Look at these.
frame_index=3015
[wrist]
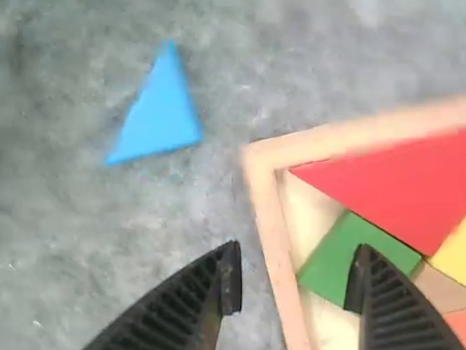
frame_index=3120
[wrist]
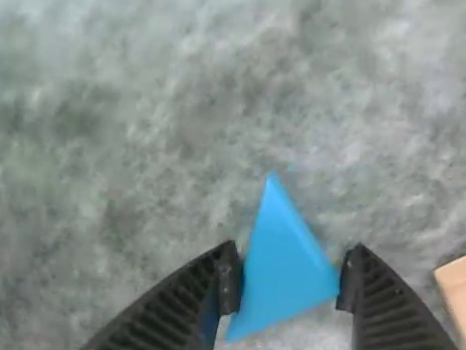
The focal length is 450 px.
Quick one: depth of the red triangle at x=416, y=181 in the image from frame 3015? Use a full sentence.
The distance from the camera to the red triangle at x=416, y=181 in the image from frame 3015 is 167 millimetres.
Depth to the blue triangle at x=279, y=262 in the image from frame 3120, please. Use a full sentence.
The blue triangle at x=279, y=262 in the image from frame 3120 has a depth from the camera of 122 millimetres.
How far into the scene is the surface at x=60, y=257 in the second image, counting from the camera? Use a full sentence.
The surface at x=60, y=257 in the second image lies at roughly 134 millimetres from the camera.
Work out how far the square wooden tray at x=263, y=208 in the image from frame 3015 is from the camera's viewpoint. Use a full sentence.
The distance from the camera to the square wooden tray at x=263, y=208 in the image from frame 3015 comes out to 178 millimetres.
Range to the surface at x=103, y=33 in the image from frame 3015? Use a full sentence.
The distance from the camera to the surface at x=103, y=33 in the image from frame 3015 is 164 millimetres.
